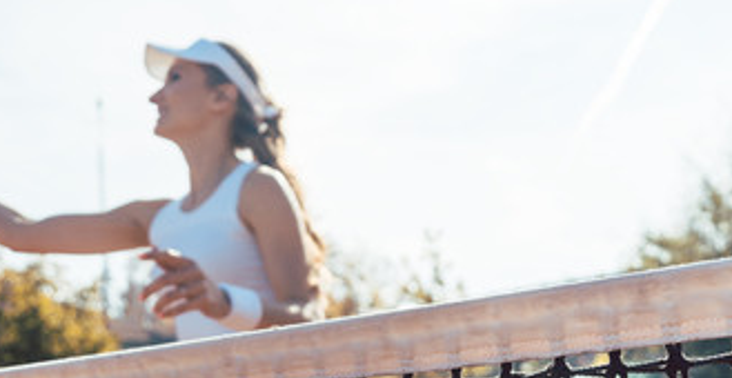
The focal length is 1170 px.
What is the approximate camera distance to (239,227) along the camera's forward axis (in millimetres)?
2875

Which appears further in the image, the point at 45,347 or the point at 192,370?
the point at 45,347

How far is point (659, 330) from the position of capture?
1.54 m

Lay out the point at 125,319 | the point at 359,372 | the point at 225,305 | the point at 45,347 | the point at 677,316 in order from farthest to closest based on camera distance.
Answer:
the point at 125,319, the point at 45,347, the point at 225,305, the point at 359,372, the point at 677,316

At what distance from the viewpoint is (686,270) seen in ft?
4.90

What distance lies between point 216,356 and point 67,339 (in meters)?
16.0

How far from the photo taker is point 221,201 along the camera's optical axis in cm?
291

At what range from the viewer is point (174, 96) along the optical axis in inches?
127

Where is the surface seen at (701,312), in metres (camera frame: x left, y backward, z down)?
(-0.43, -1.50, 0.16)

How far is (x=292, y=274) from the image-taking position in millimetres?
2739

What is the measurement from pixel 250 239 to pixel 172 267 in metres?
0.48

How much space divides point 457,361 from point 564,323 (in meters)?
0.20

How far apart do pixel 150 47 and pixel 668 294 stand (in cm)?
210

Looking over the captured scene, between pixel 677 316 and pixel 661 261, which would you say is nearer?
pixel 677 316

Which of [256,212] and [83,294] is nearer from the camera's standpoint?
[256,212]

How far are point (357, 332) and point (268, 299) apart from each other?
852mm

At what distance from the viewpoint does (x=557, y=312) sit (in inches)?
65.5

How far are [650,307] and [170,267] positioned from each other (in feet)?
3.85

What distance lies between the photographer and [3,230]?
343 cm

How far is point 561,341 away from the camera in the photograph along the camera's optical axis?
167cm

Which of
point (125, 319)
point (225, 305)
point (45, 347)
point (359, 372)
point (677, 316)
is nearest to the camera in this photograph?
point (677, 316)

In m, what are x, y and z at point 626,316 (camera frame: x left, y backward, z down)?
(-0.35, -1.58, 0.17)

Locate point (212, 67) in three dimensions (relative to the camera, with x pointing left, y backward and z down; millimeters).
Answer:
(421, -3230, -332)
